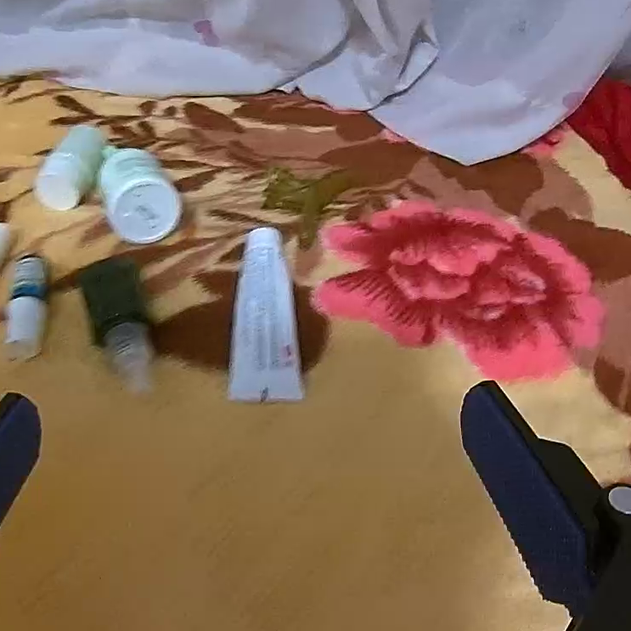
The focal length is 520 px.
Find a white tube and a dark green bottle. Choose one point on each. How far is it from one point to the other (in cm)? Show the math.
White tube: at (263, 318), depth ≈ 28.7 cm
Dark green bottle: at (114, 301), depth ≈ 27.9 cm
Gap in the image plane ≈ 8.2 cm
Depth gap = 28.7 − 27.9 = 0.8 cm
Total distance = √(gap in the image plane² + depth gap²) = √(8.2² + 0.8²) = 8.2 cm
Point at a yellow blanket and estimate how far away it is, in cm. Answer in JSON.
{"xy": [160, 509], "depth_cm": 19.9}
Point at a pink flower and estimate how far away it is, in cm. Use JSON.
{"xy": [459, 289], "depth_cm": 32.0}
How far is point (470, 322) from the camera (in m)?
0.297
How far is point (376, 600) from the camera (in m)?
0.152
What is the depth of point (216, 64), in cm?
55.1
